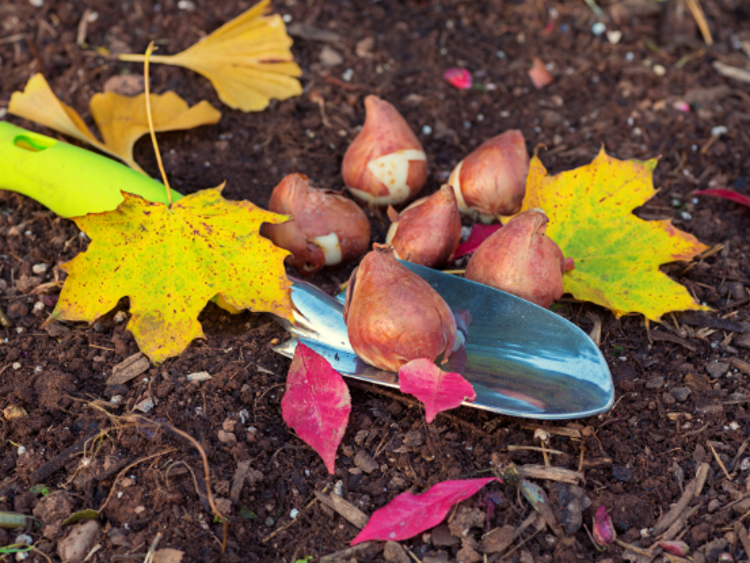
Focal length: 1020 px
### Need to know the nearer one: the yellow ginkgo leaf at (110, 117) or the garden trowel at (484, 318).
the garden trowel

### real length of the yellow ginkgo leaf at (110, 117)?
9.8 cm

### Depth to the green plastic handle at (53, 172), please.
42.9 cm

